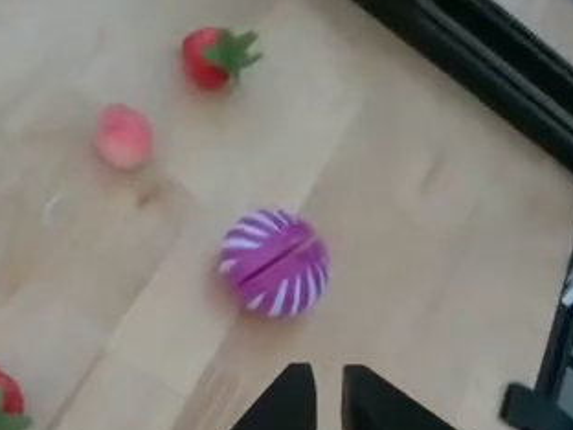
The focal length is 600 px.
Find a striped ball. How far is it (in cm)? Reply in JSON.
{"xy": [274, 261], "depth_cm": 28.5}
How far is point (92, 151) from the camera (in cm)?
31.0
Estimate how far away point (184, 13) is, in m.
0.36
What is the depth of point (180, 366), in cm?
29.2
